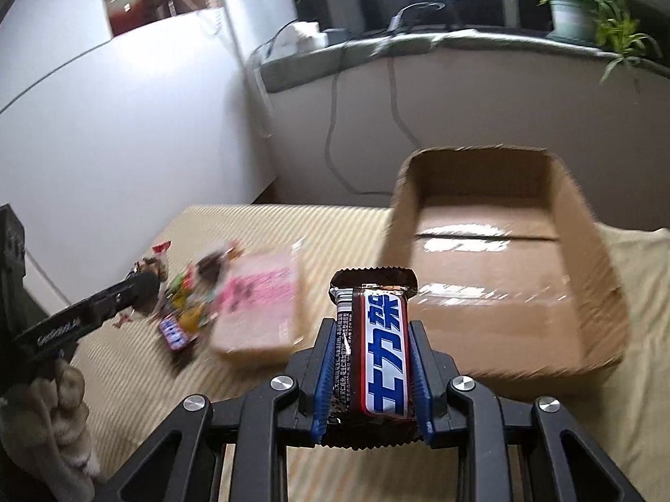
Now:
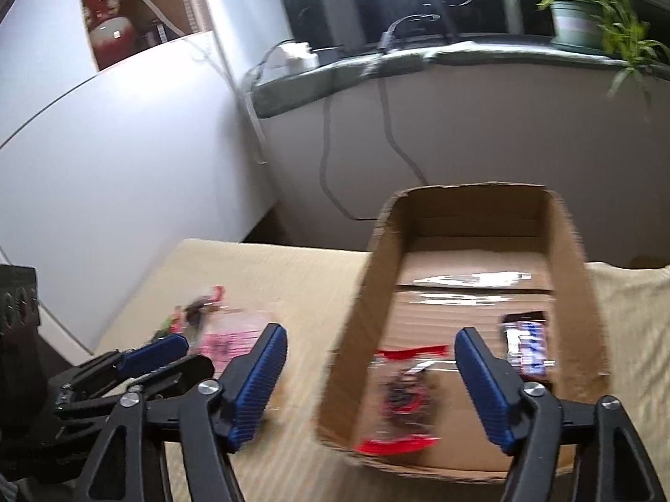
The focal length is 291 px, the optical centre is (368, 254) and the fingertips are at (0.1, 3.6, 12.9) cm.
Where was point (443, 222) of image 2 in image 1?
[454, 182]
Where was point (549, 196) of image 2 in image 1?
[551, 159]
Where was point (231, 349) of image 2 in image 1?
[255, 290]
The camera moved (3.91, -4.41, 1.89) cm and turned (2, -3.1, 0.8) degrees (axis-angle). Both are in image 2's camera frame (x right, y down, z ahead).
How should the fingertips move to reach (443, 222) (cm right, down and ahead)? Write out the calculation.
In image 1: (454, 182)
Lens distortion: too large to triangulate
Estimated depth ≈ 31.8 cm
Right of the camera ≈ 8.5 cm
Down from the camera ≈ -3.6 cm
Offset = (right, down, depth) - fingertips = (8.5, -3.6, 31.8) - (0.1, 3.6, 12.9) = (8.4, -7.2, 18.9) cm
Between the fingers? no
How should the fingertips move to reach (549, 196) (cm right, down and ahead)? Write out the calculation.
In image 1: (551, 159)
Lens distortion: too large to triangulate
Estimated depth ≈ 24.8 cm
Right of the camera ≈ 18.3 cm
Down from the camera ≈ -5.8 cm
Offset = (right, down, depth) - fingertips = (18.3, -5.8, 24.8) - (0.1, 3.6, 12.9) = (18.2, -9.4, 11.9) cm
Between the fingers? no
